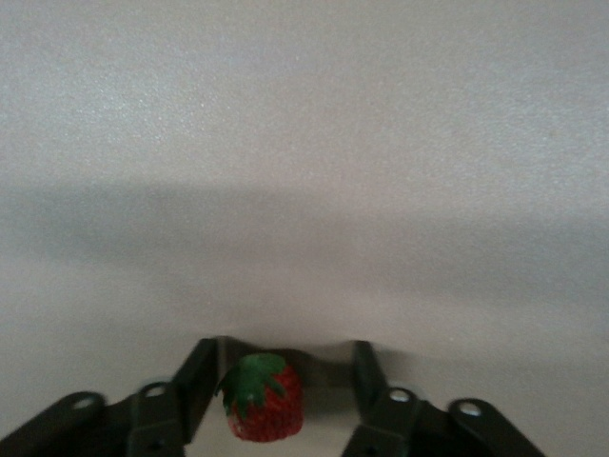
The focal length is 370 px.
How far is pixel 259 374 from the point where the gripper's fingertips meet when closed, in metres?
0.034

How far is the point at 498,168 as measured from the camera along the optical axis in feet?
0.434

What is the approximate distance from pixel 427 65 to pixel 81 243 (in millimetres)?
151

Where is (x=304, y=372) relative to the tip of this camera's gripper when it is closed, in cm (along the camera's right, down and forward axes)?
(0.9, -0.5, -1.4)

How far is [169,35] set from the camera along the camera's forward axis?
0.446ft

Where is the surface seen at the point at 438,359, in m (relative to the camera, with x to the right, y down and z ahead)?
(0.051, 0.050, 0.144)

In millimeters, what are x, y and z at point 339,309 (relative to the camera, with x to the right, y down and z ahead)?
(12, 30, 145)

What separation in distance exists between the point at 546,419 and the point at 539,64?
0.438ft

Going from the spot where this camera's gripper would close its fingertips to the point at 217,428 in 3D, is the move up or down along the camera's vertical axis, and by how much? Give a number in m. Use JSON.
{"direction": "down", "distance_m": 0.022}

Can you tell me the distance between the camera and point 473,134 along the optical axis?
0.431ft

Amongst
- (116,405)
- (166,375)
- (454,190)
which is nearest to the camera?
(116,405)

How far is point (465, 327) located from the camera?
14.2 cm

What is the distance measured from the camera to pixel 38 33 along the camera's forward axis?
14.0 cm

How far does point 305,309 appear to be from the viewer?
0.146 m

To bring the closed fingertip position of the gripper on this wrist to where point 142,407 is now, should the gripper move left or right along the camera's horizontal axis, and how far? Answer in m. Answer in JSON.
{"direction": "left", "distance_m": 0.037}

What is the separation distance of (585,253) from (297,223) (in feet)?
0.350

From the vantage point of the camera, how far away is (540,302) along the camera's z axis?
0.138 meters

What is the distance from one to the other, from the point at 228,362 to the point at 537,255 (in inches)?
5.02

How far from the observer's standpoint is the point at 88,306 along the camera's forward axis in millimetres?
155

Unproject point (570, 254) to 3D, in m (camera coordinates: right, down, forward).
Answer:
(0.097, 0.008, 0.135)

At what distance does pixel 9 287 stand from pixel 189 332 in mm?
82

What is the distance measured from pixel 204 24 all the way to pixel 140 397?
0.129 m

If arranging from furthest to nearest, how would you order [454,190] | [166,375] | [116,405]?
[166,375], [454,190], [116,405]

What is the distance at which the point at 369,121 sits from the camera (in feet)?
0.439

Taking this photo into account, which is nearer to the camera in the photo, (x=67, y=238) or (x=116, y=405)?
(x=116, y=405)

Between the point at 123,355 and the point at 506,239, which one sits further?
the point at 123,355

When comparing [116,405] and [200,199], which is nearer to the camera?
[116,405]
